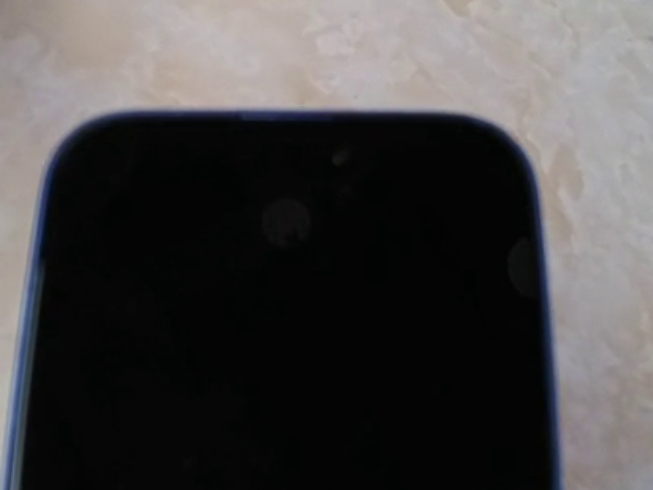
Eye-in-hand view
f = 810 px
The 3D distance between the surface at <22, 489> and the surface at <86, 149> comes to 4.7 cm.
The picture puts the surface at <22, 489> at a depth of 9.3 cm.
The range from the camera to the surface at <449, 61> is 35.5 cm.
